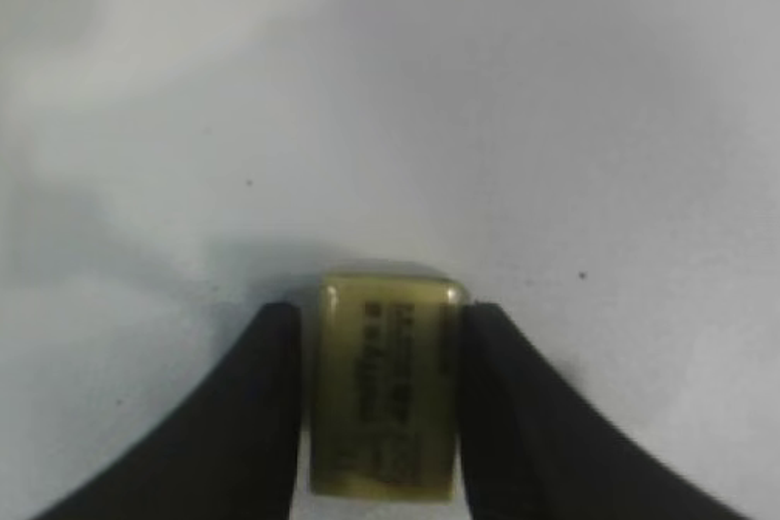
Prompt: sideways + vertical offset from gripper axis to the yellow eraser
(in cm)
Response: right 0.1 centimetres, up 0.6 centimetres

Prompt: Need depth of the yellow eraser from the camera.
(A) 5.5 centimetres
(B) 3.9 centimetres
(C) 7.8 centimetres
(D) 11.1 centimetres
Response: (D) 11.1 centimetres

